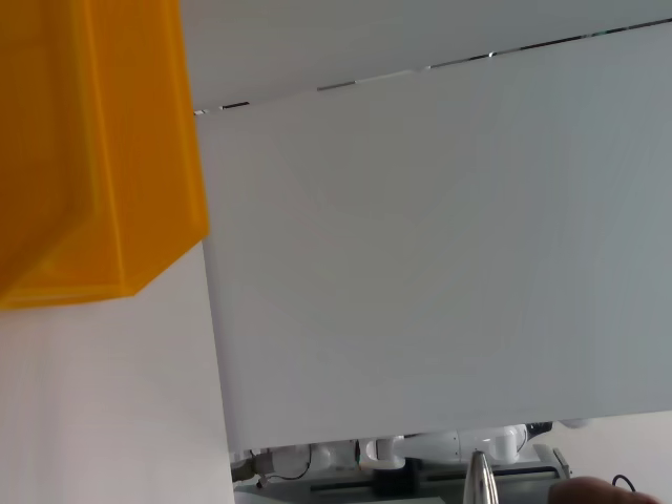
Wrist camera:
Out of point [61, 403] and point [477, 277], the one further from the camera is point [477, 277].
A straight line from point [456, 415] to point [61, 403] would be 414 millimeters long.
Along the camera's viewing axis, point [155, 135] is 421 millimeters out.
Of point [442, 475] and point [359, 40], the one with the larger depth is point [442, 475].
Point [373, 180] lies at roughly 714 millimeters from the camera.
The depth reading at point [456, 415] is 693 millimeters.
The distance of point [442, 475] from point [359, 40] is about 1497 millimeters.
